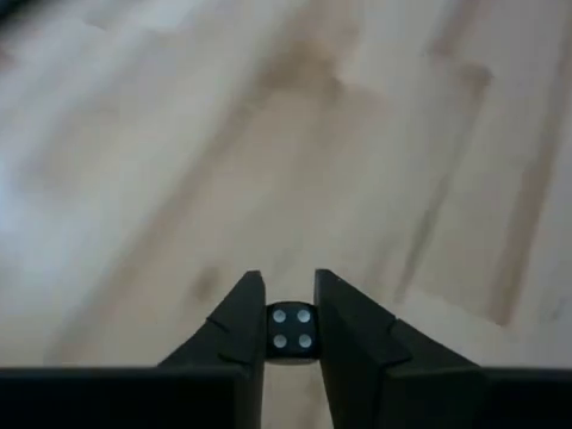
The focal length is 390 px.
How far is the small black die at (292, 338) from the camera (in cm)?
8.9
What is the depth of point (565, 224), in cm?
18.4
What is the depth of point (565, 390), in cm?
3.5
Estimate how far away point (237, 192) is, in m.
0.21
